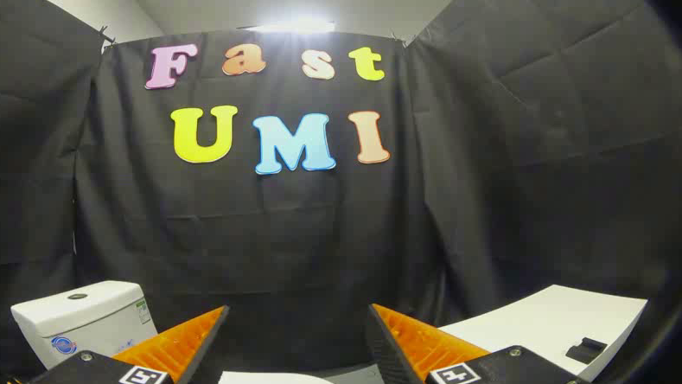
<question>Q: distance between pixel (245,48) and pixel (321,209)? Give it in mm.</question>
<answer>1130 mm</answer>
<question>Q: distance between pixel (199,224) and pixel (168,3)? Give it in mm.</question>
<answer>2979 mm</answer>
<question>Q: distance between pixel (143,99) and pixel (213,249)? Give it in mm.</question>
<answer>941 mm</answer>
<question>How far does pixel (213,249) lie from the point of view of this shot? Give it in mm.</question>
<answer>Around 1030 mm.</answer>
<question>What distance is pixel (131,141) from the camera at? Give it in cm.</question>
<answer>Depth: 103.5 cm.</answer>
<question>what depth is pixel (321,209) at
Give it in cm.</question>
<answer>118.4 cm or so.</answer>
